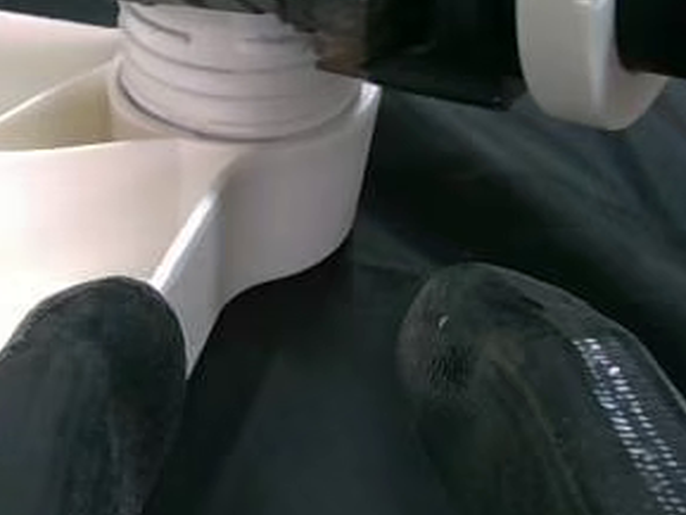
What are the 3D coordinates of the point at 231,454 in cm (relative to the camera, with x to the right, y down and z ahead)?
(-1.9, 3.3, 16.6)

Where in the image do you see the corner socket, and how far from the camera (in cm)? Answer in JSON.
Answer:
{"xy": [262, 169], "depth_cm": 17.5}

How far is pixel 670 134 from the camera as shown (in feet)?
0.840

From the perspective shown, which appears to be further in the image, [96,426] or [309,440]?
[309,440]

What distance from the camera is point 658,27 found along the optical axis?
123 millimetres

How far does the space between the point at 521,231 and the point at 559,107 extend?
86 millimetres

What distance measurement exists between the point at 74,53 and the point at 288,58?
0.057 meters

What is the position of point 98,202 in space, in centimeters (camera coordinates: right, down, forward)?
(-4.3, -1.0, 16.9)

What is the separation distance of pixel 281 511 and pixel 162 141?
0.215 ft

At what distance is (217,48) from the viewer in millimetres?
159

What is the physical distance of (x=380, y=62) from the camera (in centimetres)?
13.9

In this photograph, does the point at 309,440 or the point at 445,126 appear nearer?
the point at 309,440

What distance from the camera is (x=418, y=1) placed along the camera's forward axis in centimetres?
13.4

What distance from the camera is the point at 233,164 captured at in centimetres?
17.1

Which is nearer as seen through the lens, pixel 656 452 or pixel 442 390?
pixel 656 452

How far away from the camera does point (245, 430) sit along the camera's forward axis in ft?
0.559

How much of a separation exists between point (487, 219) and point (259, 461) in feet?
0.270

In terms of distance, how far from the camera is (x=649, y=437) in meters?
0.068
